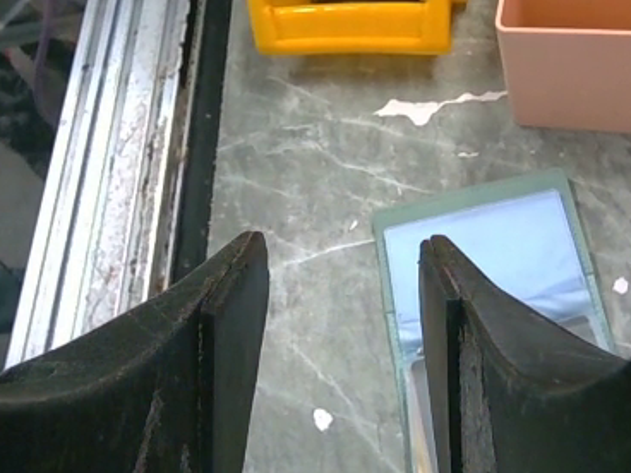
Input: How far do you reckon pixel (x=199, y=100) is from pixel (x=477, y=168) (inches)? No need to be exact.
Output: Around 8 inches.
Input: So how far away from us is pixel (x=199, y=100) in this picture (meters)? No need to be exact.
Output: That's 0.45 meters.
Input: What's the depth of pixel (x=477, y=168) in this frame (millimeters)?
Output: Estimated at 362 millimeters.
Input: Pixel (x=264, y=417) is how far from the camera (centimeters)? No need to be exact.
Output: Roughly 36 centimeters from the viewpoint.
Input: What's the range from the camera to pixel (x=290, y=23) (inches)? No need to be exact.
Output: Close to 15 inches.
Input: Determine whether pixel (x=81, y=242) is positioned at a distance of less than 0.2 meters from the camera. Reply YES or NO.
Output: NO
